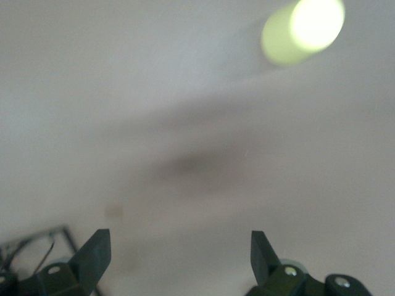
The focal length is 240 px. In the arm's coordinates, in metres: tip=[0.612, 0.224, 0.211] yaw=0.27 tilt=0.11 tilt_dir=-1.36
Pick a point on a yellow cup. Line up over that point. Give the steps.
Yellow cup: at (302, 31)
Where the gripper would land: (191, 157)
Gap right in the image ≈ 0.125 m
Gap up in the image ≈ 0.159 m
Image right, in the arm's axes = (cos(yaw), sin(yaw)) = (cos(0.27), sin(0.27)) = (0.964, 0.267)
Image up, in the arm's axes = (-sin(yaw), cos(yaw)) = (-0.267, 0.964)
Move = gap right * image right + gap up * image up = 0.125 * (0.964, 0.267) + 0.159 * (-0.267, 0.964) = (0.078, 0.187) m
Target = tip + move = (0.612, 0.224) + (0.078, 0.187) = (0.690, 0.411) m
Distance to move = sqrt(0.078^2 + 0.187^2) = 0.203 m
Lined up before moving (within 0.02 m)? 0.203 >= 0.02, so no
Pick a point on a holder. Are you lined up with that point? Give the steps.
Holder: at (37, 243)
Where the gripper would land: (191, 157)
Gap right in the image ≈ -0.269 m
Gap up in the image ≈ -0.152 m
Image right, in the arm's axes = (cos(yaw), sin(yaw)) = (cos(0.27), sin(0.27)) = (0.964, 0.267)
Image up, in the arm's axes = (-sin(yaw), cos(yaw)) = (-0.267, 0.964)
Move = gap right * image right + gap up * image up = -0.269 * (0.964, 0.267) + (-0.152) * (-0.267, 0.964) = (-0.219, -0.218) m
Target = tip + move = (0.612, 0.224) + (-0.219, -0.218) = (0.393, 0.006) m
Distance to move = sqrt((-0.219)^2 + (-0.218)^2) = 0.309 m
Lined up (within 0.02 m)? 0.309 >= 0.02, so no
